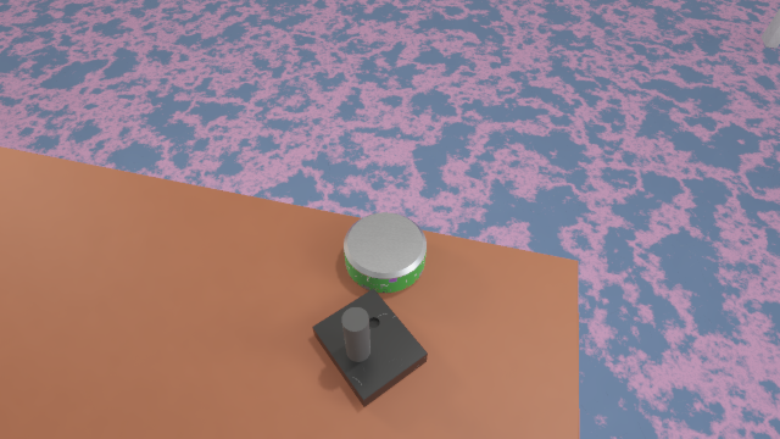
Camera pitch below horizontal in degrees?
Approx. 50°.
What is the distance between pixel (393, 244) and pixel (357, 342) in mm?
Approx. 123 millimetres.
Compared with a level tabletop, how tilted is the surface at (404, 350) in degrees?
Approx. 0°.
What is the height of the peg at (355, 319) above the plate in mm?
Approx. 58 millimetres.
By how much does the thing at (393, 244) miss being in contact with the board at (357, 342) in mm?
Approx. 4 millimetres.
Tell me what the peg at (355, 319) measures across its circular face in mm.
Approx. 22 millimetres.
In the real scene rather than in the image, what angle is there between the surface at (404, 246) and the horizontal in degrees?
Approx. 0°.
